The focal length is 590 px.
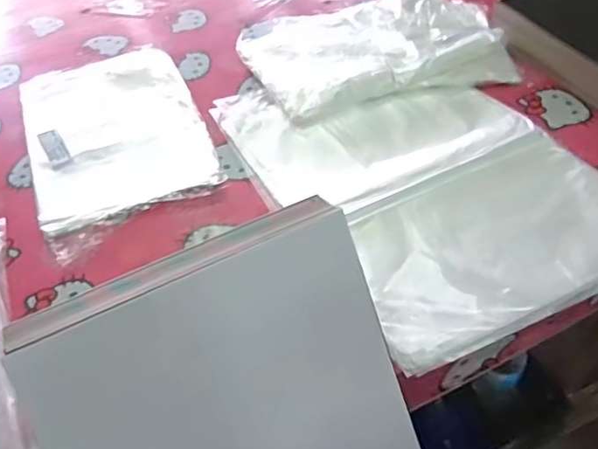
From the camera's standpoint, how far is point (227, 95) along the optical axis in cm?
82.9

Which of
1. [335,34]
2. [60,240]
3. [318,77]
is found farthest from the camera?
[335,34]

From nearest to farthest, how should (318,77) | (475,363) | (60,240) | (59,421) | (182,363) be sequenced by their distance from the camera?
(59,421)
(182,363)
(475,363)
(60,240)
(318,77)

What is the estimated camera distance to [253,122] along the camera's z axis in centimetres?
76.1

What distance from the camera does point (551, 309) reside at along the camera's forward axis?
564mm

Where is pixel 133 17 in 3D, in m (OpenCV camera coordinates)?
(-0.290, -0.364, 1.012)

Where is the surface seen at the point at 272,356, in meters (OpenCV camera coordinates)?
(-0.021, 0.102, 0.456)

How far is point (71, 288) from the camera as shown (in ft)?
1.971

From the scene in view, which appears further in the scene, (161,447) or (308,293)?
(308,293)

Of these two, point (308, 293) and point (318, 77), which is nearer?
point (308, 293)

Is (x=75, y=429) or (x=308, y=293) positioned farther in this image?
(x=308, y=293)

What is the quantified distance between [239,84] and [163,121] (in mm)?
136

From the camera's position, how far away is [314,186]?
67.5cm

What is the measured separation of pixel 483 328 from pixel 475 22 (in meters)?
0.528

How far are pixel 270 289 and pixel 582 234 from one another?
339mm

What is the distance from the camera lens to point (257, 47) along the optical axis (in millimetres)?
867

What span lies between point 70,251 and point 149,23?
0.524m

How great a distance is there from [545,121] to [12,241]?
25.67 inches

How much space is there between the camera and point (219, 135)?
30.05 inches

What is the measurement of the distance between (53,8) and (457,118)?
77.5cm

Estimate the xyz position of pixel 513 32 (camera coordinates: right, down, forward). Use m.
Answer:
(0.298, -0.267, 0.827)

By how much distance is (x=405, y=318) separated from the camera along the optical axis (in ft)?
1.800

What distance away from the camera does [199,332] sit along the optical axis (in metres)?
0.443
